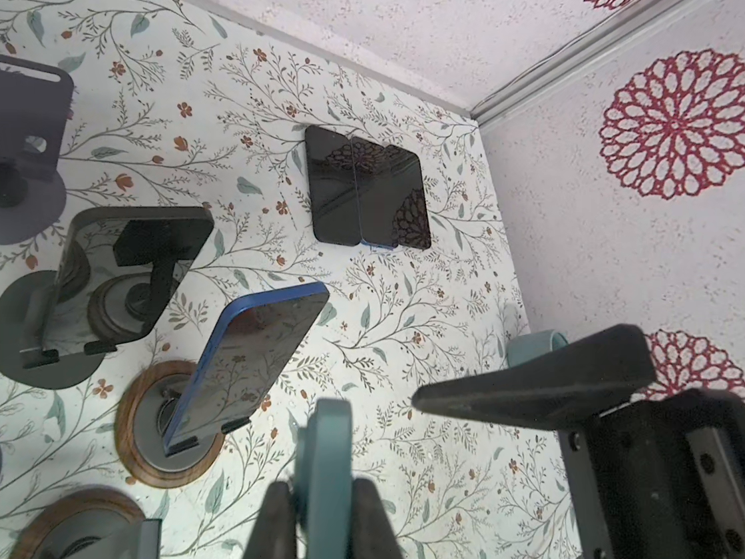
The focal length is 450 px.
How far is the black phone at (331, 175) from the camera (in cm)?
55.6
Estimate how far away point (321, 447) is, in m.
0.08
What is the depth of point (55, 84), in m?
0.28
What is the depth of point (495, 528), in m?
0.57
